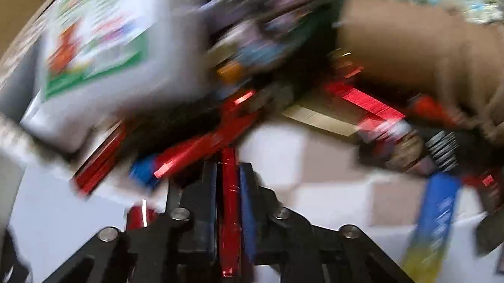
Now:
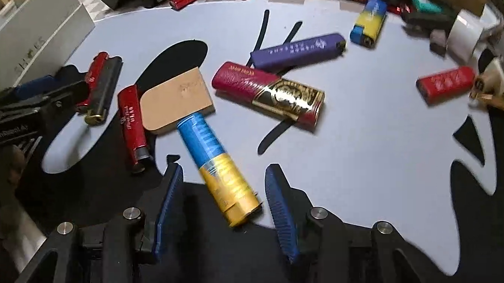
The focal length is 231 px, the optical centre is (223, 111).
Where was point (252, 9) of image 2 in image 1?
hidden
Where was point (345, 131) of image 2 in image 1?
out of view
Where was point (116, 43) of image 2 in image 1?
[39, 229]
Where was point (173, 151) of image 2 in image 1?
out of view
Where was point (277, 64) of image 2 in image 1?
out of view
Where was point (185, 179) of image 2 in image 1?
out of view
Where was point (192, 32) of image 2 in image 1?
hidden
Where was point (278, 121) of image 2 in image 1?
out of view
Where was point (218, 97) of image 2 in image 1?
out of view
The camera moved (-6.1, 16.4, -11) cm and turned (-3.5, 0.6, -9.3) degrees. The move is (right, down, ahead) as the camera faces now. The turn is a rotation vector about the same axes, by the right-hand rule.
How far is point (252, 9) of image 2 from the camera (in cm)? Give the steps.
Same point in image 1: hidden, so can't triangulate
Depth by eye ≈ 22.4 cm
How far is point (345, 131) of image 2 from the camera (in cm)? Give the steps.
Same point in image 1: out of view, so can't triangulate
Depth by eye ≈ 13.3 cm
